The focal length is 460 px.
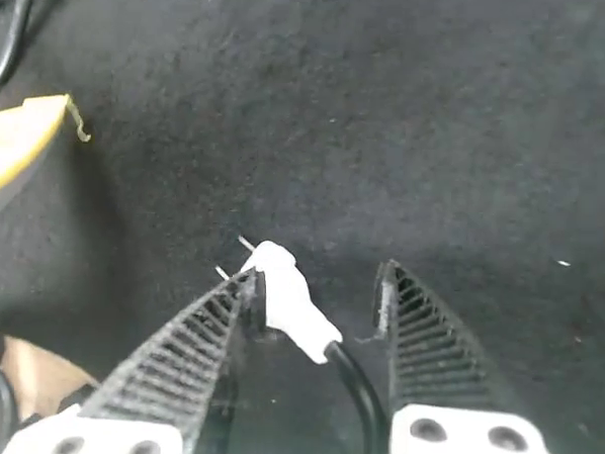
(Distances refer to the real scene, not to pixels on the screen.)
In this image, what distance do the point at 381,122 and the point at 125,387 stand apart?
96 mm

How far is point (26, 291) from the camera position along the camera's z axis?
0.174 m

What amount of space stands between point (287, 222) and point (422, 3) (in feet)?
0.243

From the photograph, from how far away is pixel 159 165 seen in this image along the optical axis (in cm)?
15.5

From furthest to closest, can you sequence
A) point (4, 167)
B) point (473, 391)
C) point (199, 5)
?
point (199, 5) > point (4, 167) > point (473, 391)

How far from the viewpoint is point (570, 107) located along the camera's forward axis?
0.402 ft

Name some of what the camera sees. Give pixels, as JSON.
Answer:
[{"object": "white two-prong plug", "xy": [286, 302]}]

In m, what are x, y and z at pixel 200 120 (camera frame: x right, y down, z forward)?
(-0.033, -0.035, 0.149)

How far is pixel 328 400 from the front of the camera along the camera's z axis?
0.486ft

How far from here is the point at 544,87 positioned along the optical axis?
0.405 feet

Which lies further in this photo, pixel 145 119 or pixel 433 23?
pixel 145 119

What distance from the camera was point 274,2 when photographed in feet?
0.456

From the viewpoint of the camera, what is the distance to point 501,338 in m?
0.133

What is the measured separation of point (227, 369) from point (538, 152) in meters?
0.099

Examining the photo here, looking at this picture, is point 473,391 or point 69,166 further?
point 69,166

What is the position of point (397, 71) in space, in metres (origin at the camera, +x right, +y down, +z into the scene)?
(0.027, -0.045, 0.132)

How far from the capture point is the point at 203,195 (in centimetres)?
15.2

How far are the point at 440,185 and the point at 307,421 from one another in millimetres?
86
